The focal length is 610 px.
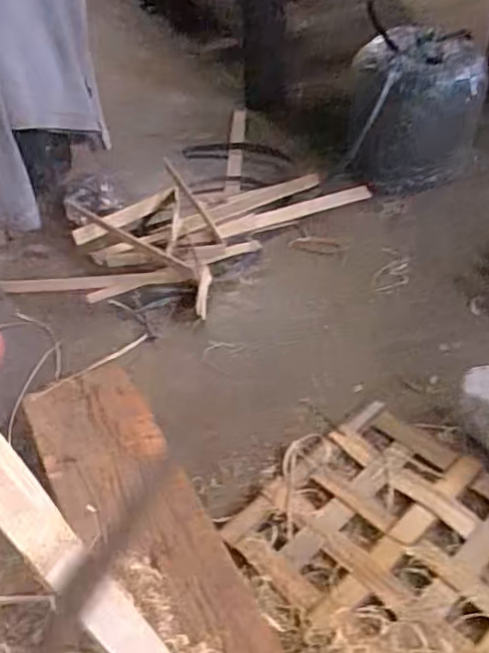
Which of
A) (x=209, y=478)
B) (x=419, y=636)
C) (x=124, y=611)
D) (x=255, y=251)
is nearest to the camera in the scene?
(x=124, y=611)

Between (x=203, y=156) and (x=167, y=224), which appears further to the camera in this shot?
(x=203, y=156)

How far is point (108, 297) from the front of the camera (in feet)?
2.614

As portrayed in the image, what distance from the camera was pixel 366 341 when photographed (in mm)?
721

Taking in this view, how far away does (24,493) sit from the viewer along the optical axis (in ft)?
0.760

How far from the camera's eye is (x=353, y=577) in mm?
509

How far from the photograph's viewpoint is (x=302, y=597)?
493mm

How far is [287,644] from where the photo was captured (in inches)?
18.46

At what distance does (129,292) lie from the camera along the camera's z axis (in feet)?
2.619

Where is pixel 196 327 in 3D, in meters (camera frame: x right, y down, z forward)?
(-0.059, 0.001, 0.753)

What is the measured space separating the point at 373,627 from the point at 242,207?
61.9cm

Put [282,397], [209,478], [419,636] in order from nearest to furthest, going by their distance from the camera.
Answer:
1. [419,636]
2. [209,478]
3. [282,397]

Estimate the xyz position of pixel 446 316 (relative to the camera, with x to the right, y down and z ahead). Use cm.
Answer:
(24.4, -1.2, 74.6)

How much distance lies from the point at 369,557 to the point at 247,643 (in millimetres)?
141

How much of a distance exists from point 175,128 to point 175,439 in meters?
0.861

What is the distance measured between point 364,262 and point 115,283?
334 mm

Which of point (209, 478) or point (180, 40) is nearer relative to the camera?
point (209, 478)

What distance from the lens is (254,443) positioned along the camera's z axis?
0.625m

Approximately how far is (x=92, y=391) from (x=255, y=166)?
573 mm

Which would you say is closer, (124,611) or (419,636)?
(124,611)

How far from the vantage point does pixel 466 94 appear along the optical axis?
84.2cm

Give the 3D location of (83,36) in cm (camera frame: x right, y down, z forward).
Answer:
(-18.7, -33.5, 70.9)

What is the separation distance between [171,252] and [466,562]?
52.0 centimetres
